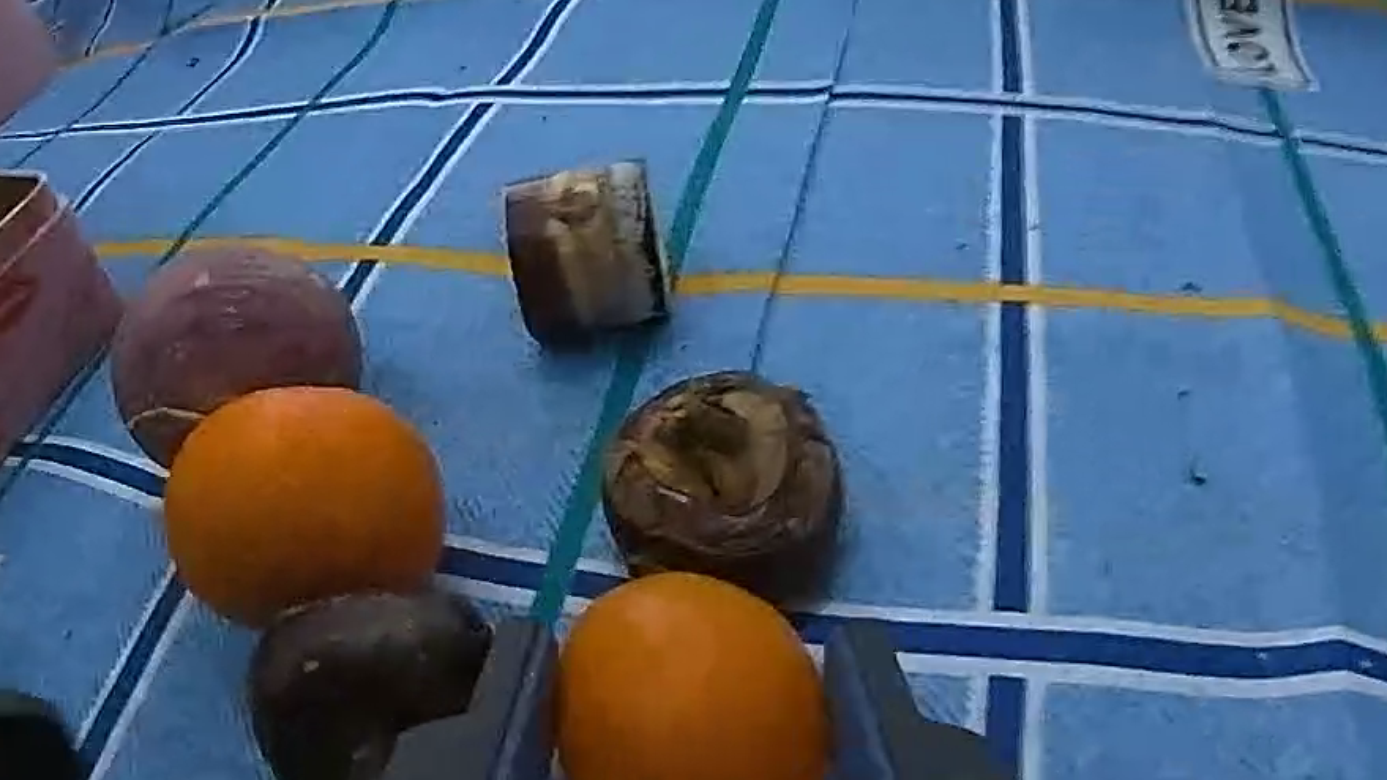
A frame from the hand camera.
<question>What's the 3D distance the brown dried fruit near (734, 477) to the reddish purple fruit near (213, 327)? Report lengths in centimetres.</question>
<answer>It's about 9.5 cm.</answer>
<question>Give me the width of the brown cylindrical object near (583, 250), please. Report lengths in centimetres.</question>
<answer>I'd say 2.8 cm.</answer>
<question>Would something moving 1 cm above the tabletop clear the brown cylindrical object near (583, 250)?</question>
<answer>nope</answer>
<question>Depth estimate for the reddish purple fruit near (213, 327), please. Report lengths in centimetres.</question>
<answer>15.8 cm from the camera.</answer>
